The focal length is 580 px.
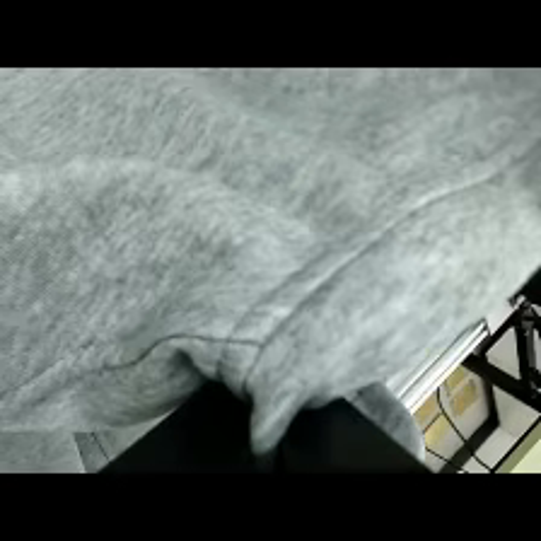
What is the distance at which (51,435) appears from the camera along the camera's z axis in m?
0.314

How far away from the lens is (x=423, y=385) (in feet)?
1.873

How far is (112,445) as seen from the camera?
0.352 meters
